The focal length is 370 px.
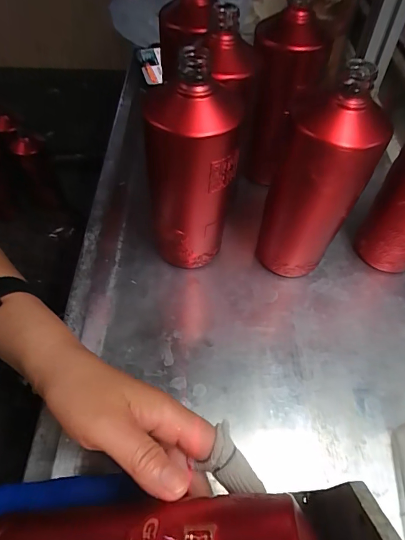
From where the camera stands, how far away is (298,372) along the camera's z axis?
360 mm

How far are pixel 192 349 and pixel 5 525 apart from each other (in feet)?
0.652

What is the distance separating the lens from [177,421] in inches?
9.04

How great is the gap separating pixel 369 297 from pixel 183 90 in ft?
0.961

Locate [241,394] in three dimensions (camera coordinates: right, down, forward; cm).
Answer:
(3.7, 11.7, 34.7)

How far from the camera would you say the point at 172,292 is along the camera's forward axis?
0.406 metres

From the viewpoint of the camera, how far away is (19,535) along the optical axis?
204 mm

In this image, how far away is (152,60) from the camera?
26.77 inches

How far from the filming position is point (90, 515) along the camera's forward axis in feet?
0.688

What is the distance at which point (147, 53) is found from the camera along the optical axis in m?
0.701

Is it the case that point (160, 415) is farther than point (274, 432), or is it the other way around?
point (274, 432)

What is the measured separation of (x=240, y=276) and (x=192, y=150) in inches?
6.94

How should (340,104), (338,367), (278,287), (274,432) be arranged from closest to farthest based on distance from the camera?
(340,104), (274,432), (338,367), (278,287)

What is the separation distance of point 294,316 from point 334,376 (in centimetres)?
7.2

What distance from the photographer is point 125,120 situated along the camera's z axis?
0.651m

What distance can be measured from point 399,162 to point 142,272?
0.294 m

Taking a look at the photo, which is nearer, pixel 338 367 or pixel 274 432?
pixel 274 432

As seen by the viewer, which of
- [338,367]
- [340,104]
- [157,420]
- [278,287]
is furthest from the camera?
[278,287]

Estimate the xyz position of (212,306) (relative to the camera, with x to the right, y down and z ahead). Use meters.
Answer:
(0.011, 0.039, 0.397)

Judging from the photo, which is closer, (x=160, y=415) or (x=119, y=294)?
(x=160, y=415)

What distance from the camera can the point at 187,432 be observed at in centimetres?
23.0

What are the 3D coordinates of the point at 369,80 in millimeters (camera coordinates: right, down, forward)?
(123, -140, 272)

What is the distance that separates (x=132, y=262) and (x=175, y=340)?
0.113 meters
